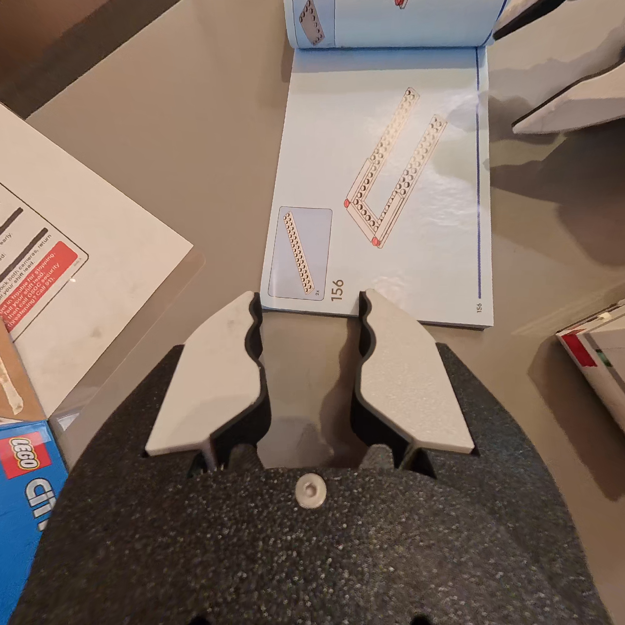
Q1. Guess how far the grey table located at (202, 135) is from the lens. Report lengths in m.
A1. 0.18 m

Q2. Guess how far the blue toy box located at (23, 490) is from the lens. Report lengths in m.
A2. 0.12 m

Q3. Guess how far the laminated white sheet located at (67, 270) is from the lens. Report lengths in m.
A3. 0.17 m

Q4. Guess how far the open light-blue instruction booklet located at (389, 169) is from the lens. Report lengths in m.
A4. 0.16 m

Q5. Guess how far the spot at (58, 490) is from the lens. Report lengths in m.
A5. 0.13 m

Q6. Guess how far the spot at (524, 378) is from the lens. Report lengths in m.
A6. 0.14 m

